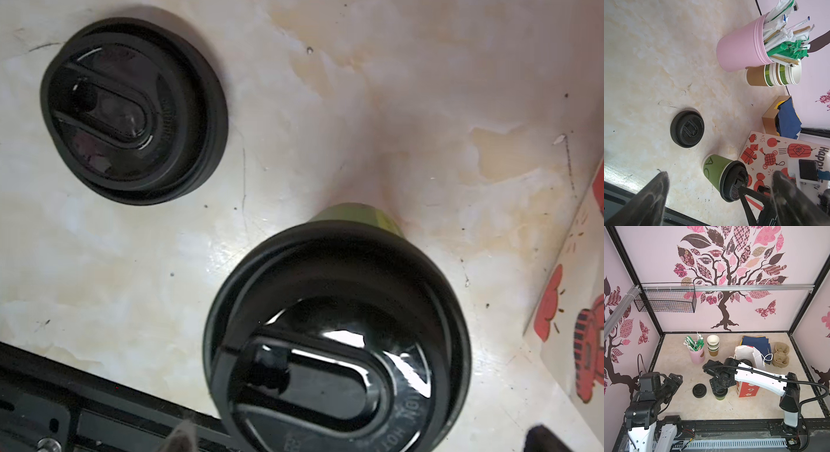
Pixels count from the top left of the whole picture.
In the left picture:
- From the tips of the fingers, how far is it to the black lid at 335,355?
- 26mm
